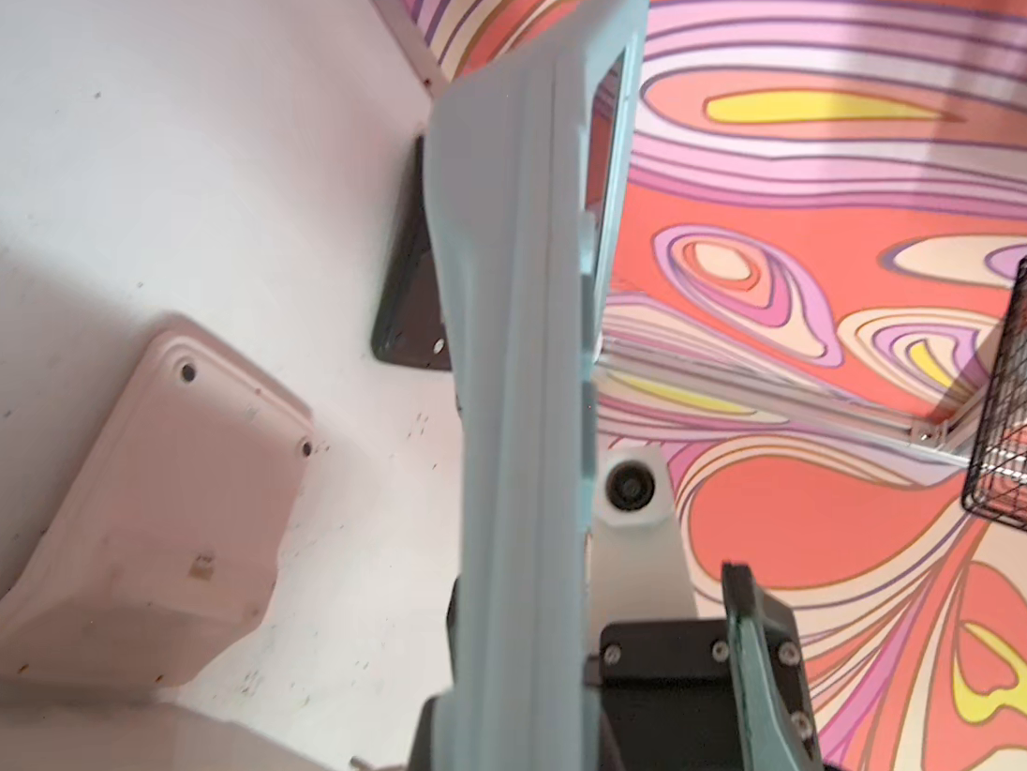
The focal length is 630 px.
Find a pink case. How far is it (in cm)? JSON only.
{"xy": [145, 584], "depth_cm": 26.7}
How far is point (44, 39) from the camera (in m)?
0.220
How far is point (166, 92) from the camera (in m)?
0.262
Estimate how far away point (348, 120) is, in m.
0.357
